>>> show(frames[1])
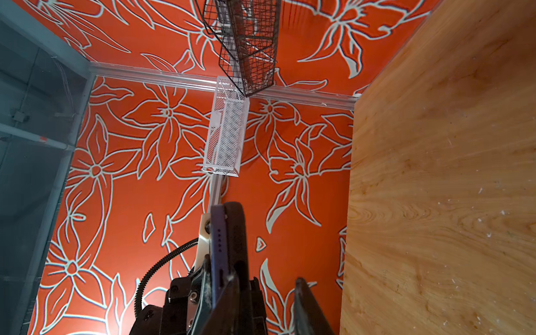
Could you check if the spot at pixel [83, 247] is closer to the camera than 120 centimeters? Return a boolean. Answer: true
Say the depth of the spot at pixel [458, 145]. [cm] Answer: 29.3
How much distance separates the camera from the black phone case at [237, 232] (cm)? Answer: 11.4
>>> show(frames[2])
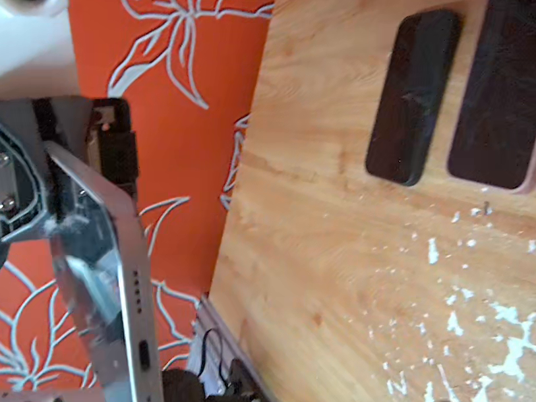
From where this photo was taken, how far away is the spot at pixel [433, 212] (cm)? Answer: 38.1
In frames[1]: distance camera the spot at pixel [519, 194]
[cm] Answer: 21.5
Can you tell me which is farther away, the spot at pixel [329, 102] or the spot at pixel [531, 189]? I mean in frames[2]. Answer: spot at pixel [329, 102]
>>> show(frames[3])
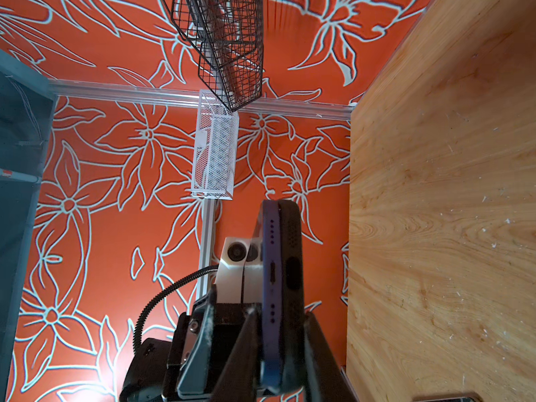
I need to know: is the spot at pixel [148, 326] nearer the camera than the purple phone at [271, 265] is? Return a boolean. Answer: false
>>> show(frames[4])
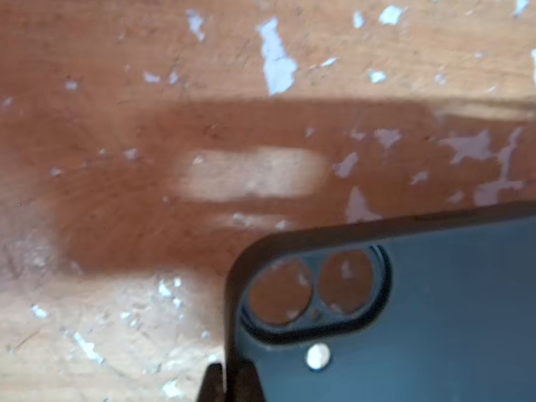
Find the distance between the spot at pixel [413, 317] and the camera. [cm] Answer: 12.0
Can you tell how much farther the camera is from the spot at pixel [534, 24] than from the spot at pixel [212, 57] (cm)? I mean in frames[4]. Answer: 2.9
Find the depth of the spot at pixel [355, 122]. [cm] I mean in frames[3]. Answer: 64.2
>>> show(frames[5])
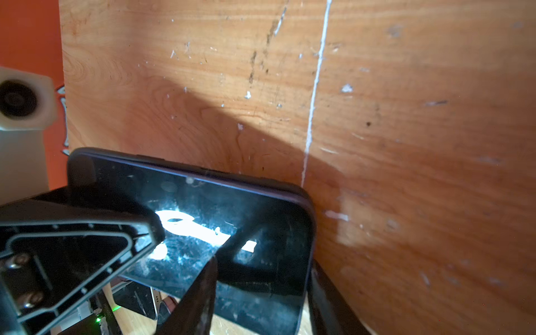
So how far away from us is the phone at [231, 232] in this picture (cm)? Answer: 9.5
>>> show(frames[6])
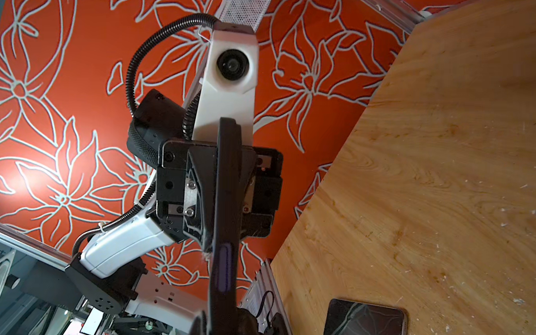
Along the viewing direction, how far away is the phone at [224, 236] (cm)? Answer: 9.3
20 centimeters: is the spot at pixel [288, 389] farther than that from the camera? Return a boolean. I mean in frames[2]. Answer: true
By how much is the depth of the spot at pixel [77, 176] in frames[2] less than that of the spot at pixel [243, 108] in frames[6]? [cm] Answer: 2.8
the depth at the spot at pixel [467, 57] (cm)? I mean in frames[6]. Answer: 53.5
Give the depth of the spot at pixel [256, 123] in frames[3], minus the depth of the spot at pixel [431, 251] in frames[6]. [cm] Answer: 33.2
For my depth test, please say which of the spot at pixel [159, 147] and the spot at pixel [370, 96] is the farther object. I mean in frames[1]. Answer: spot at pixel [159, 147]
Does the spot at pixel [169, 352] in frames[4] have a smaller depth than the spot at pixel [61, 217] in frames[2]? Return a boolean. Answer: true
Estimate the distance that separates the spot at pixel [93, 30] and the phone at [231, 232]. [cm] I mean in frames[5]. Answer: 34.8
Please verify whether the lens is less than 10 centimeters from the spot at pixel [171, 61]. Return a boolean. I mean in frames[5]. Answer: false
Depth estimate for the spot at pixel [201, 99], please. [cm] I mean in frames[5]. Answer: 13.7
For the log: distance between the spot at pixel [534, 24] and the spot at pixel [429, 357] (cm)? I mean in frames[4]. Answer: 10.4
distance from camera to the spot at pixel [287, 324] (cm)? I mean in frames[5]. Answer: 9.5
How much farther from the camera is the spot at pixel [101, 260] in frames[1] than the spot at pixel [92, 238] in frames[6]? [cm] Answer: 34.0
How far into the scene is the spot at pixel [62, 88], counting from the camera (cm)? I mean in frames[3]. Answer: 73.6
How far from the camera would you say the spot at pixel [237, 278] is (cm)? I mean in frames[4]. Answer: 9.4
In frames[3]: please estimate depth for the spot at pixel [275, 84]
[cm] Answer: 64.1
